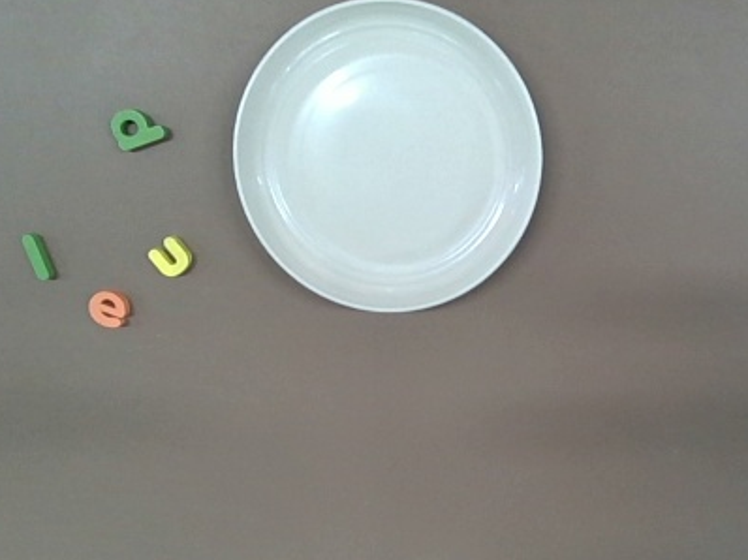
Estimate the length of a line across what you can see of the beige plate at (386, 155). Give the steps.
Physical size ≈ 19.9 cm
Edges: (232, 155), (542, 155)
Size in pixels = 542 − 232 = 310 px
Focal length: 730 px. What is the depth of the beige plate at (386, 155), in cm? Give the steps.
Distance = focal length × physical size ÷ size in pixels = 730 × 19.9 ÷ 310 = 46.9 cm
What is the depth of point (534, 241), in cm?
51.0
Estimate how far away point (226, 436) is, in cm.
54.7
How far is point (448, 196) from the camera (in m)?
0.50
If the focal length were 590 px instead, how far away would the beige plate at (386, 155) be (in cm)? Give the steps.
Distance = focal length × physical size ÷ size in pixels = 590 × 19.9 ÷ 310 = 37.9 cm
